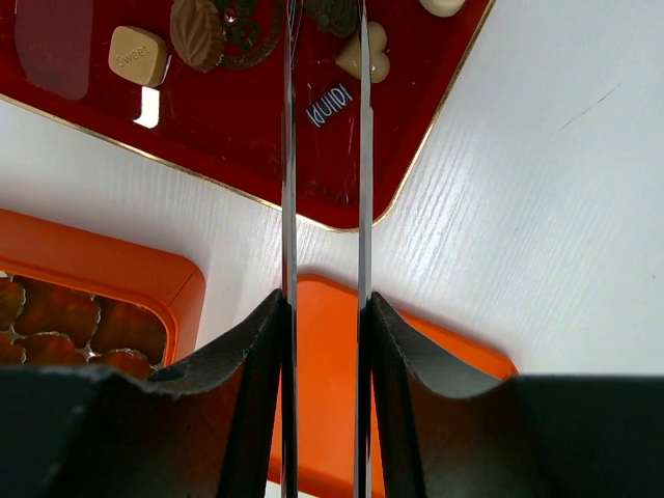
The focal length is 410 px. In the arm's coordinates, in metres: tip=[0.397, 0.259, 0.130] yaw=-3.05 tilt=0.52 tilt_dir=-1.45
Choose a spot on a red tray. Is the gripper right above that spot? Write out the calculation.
Red tray: at (218, 130)
Going straight down, the gripper lands at: (331, 224)
Gap right in the image ≈ -0.066 m
Gap up in the image ≈ 0.052 m
Image right, in the arm's axes = (cos(yaw), sin(yaw)) = (cos(-3.05), sin(-3.05)) = (-0.996, -0.091)
Image up, in the arm's axes = (-sin(yaw), cos(yaw)) = (0.091, -0.996)
Move = gap right × image right + gap up × image up = -0.066 × (-0.996, -0.091) + 0.052 × (0.091, -0.996) = (0.070, -0.046) m
Target = tip + move = (0.397, 0.259) + (0.070, -0.046) = (0.467, 0.213) m
Length of the move = √(0.070² + (-0.046)²) = 0.084 m
Lined up (within 0.02 m)? 0.084 ≥ 0.02, so no
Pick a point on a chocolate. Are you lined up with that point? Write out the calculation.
Chocolate: at (197, 26)
Going straight down, the gripper lands at: (331, 224)
Gap right in the image ≈ -0.068 m
Gap up in the image ≈ 0.103 m
Image right, in the arm's axes = (cos(yaw), sin(yaw)) = (cos(-3.05), sin(-3.05)) = (-0.996, -0.091)
Image up, in the arm's axes = (-sin(yaw), cos(yaw)) = (0.091, -0.996)
Move = gap right × image right + gap up × image up = -0.068 × (-0.996, -0.091) + 0.103 × (0.091, -0.996) = (0.077, -0.096) m
Target = tip + move = (0.397, 0.259) + (0.077, -0.096) = (0.474, 0.163) m
Length of the move = √(0.077² + (-0.096)²) = 0.123 m
Lined up (within 0.02 m)? 0.123 ≥ 0.02, so no
